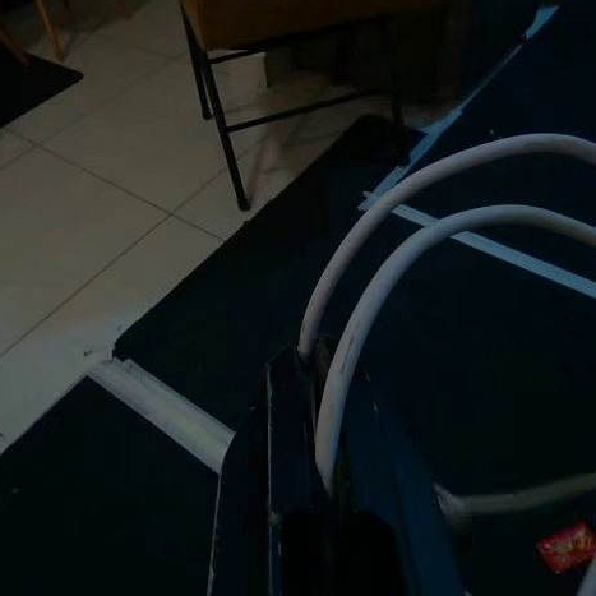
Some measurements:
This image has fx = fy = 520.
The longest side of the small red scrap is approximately 6.8 centimeters.
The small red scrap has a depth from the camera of 63.5 centimeters.
